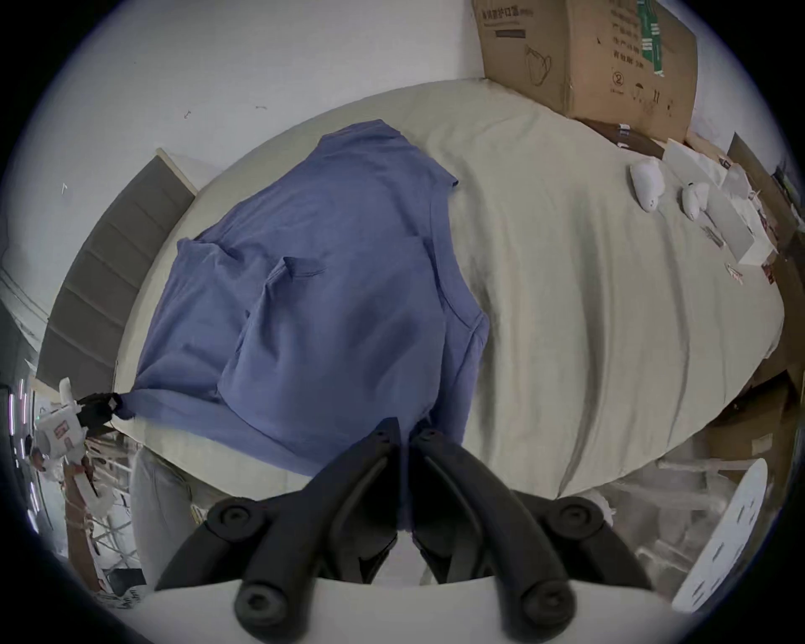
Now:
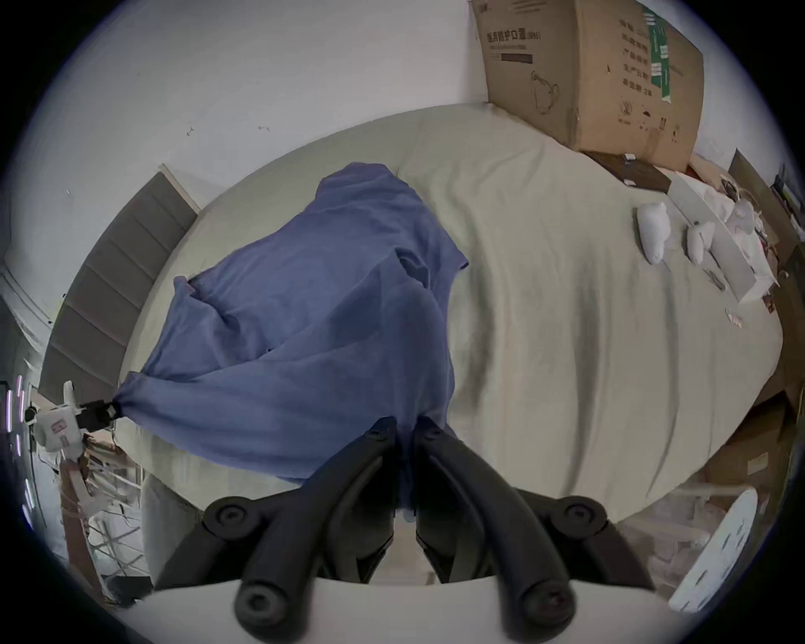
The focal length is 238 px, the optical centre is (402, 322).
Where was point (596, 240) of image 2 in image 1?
[590, 186]
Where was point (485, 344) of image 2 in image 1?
[484, 265]
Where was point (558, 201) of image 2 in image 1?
[551, 154]
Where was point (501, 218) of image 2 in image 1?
[496, 164]
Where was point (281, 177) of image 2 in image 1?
[279, 150]
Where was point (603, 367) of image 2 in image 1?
[607, 292]
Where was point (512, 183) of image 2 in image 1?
[506, 138]
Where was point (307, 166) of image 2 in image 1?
[304, 138]
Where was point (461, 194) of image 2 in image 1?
[456, 147]
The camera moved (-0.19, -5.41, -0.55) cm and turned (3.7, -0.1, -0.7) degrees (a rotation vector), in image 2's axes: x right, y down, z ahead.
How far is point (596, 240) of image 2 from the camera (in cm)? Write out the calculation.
Match in image 1: (590, 186)
Lens distortion: too large to triangulate
Estimated depth: about 22.5 cm
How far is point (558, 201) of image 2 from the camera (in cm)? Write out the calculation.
Match in image 1: (551, 154)
Lens distortion: too large to triangulate
Estimated depth: about 26.9 cm
